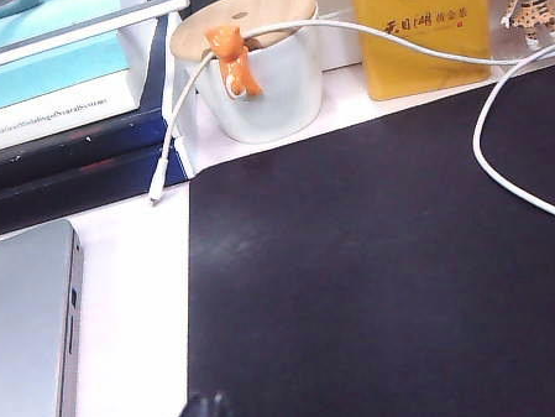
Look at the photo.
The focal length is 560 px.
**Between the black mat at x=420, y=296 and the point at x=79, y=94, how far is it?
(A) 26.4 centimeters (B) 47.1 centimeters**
(A)

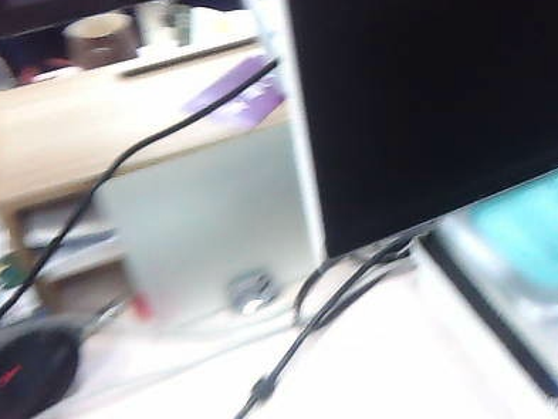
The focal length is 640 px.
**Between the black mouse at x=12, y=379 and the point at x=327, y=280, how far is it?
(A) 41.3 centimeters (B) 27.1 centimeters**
(B)

